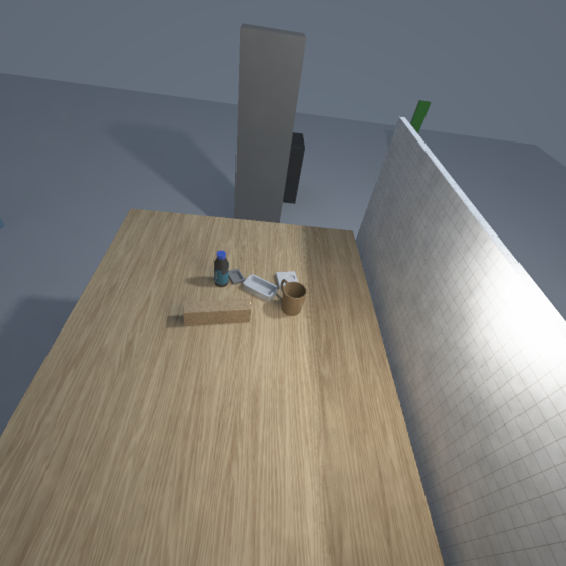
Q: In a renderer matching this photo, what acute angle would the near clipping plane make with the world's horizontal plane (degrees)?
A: 45°
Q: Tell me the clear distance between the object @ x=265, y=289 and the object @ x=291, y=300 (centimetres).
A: 1.2 centimeters
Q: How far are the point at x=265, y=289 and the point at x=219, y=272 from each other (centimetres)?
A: 16.5 centimeters
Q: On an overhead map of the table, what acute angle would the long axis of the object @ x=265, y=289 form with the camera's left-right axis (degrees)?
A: 29°
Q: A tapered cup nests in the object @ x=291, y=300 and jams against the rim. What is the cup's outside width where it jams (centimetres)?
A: 6.9 centimeters
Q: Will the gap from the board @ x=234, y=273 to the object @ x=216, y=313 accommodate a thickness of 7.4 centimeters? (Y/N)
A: Y
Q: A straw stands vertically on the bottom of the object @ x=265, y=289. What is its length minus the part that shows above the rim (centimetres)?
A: 1.9 centimeters
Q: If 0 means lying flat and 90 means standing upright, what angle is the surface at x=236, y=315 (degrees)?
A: 89°
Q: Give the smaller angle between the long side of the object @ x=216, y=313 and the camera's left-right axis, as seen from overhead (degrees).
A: 10°
